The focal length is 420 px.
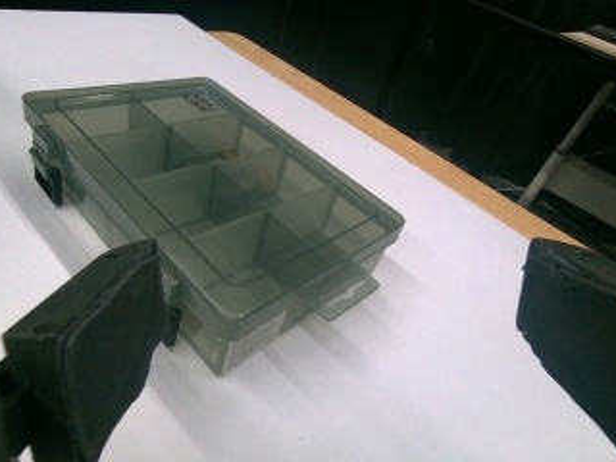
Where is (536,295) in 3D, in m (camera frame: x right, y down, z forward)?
(0.048, 0.013, 0.087)

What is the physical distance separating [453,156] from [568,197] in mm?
683

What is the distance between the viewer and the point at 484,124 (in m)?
1.97

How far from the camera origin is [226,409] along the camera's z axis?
0.18m

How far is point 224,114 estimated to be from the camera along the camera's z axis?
0.30 metres

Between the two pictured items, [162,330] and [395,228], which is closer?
[162,330]

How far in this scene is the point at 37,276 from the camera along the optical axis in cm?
20.6

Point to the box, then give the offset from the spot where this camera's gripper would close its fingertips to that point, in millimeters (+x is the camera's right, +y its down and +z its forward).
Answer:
(208, 205), offset (-71, -23, 151)

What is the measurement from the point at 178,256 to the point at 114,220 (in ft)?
0.15

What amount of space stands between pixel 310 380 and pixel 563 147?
1.53m

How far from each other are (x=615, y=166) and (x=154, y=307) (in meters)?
1.88

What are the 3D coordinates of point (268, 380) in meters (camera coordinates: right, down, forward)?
(-0.019, 0.071, 0.198)

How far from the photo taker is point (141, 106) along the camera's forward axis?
0.919 ft

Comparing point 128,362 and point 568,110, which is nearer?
point 128,362

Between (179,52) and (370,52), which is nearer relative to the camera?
(179,52)

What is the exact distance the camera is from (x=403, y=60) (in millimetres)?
1439

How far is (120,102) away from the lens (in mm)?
286

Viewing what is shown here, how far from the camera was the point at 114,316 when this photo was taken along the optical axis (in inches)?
2.72
